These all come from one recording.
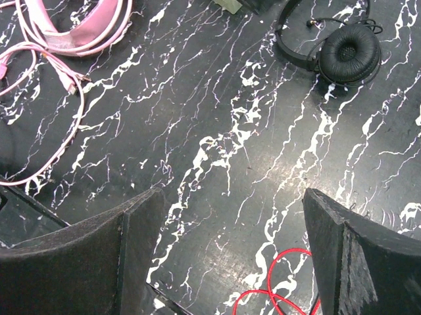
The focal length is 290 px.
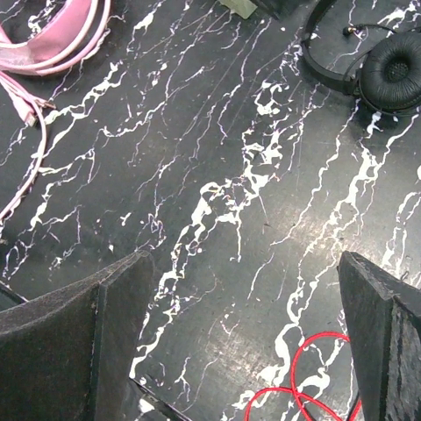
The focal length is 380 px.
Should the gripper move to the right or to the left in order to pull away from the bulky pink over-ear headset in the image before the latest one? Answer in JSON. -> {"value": "right"}
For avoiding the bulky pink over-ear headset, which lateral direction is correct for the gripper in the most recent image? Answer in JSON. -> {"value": "right"}
